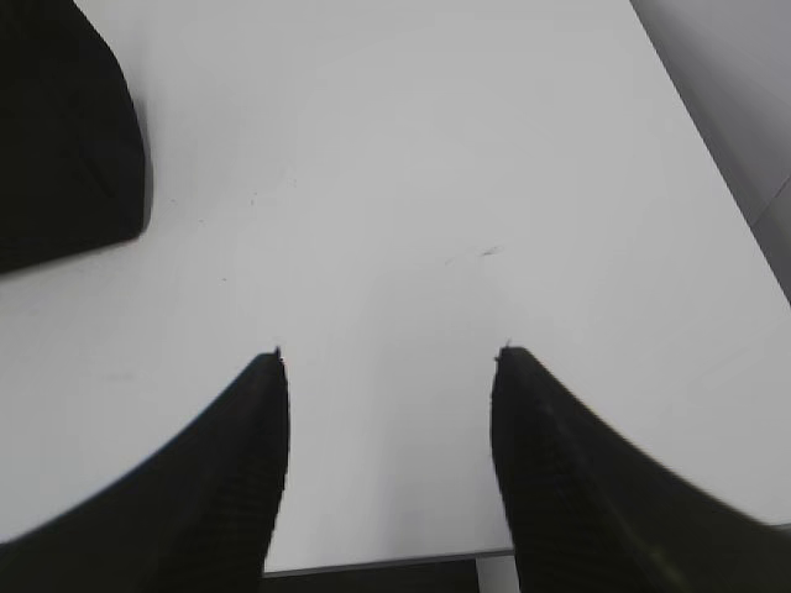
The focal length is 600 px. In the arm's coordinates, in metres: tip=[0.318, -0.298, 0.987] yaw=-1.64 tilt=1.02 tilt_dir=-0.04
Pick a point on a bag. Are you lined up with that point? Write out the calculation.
Bag: at (62, 136)
Where the gripper would land if it went straight down: (406, 567)
Error right in the image ≈ -0.177 m
Error up in the image ≈ 0.202 m
Image right, in the arm's axes = (cos(yaw), sin(yaw)) = (cos(-1.64), sin(-1.64)) = (-0.069, -0.998)
Image up, in the arm's axes = (-sin(yaw), cos(yaw)) = (0.998, -0.069)
Move = error right * image right + error up * image up = -0.177 * (-0.069, -0.998) + 0.202 * (0.998, -0.069) = (0.214, 0.163) m
Target = tip + move = (0.318, -0.298) + (0.214, 0.163) = (0.532, -0.135) m
Length of the move = sqrt(0.214^2 + 0.163^2) = 0.269 m
Lined up (within 0.02 m)? 0.269 >= 0.02, so no
